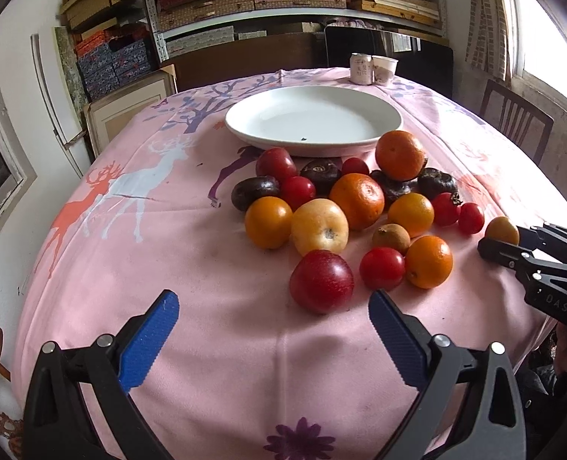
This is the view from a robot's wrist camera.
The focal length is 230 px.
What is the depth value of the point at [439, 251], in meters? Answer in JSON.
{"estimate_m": 0.128}
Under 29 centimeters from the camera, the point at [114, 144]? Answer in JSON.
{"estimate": false}
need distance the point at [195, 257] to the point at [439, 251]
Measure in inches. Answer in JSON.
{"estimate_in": 7.2}
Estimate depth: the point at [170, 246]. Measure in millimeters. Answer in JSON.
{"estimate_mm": 189}
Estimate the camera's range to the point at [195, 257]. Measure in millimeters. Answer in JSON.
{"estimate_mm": 179}
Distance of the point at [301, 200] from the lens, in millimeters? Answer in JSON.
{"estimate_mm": 195}
